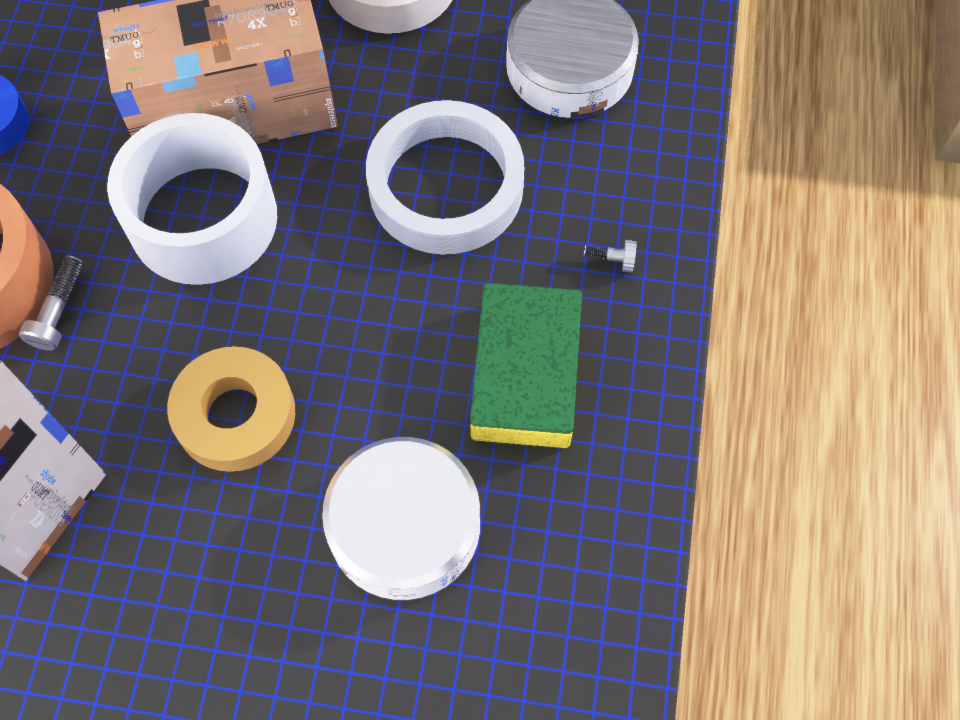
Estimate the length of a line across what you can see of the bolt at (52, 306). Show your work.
Real size ~ 6.0 cm
Edges: (35, 346), (74, 257)
Size in the image = sqrt((74 - 35)**2 + (346 - 257)**2) = 97 px
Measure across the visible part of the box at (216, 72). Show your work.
Real size ~ 12.8 cm
Edges: (108, 72), (326, 72)
Size in the image = 326 - 108 = 218 px
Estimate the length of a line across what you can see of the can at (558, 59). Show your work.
Real size ~ 8.2 cm
Edges: (507, 59), (635, 59)
Size in the image = 635 - 507 = 128 px
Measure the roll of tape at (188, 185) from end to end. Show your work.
Real size ~ 10.5 cm
Edges: (156, 121), (233, 275)
Size in the image = sqrt((233 - 156)**2 + (275 - 121)**2) = 172 px
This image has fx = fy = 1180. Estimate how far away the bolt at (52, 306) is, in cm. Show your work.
Distance from the camera = focal length * real size / size in the image = 1180 * 6.0 / 97 = 73.0 cm
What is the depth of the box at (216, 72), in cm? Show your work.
Distance from the camera = focal length * real size / size in the image = 1180 * 12.8 / 218 = 69.3 cm
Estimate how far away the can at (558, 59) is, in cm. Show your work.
Distance from the camera = focal length * real size / size in the image = 1180 * 8.2 / 128 = 75.6 cm
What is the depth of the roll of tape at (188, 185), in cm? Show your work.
Distance from the camera = focal length * real size / size in the image = 1180 * 10.5 / 172 = 72.0 cm
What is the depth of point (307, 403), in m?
0.695
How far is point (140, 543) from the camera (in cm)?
66.1
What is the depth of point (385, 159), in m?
0.738
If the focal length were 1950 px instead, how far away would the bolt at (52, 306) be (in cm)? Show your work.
Distance from the camera = focal length * real size / size in the image = 1950 * 6.0 / 97 = 120.6 cm
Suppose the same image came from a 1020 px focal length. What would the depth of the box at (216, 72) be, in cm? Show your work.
Distance from the camera = focal length * real size / size in the image = 1020 * 12.8 / 218 = 59.9 cm
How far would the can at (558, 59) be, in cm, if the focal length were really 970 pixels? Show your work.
Distance from the camera = focal length * real size / size in the image = 970 * 8.2 / 128 = 62.1 cm
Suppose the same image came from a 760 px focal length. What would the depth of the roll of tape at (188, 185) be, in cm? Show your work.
Distance from the camera = focal length * real size / size in the image = 760 * 10.5 / 172 = 46.4 cm
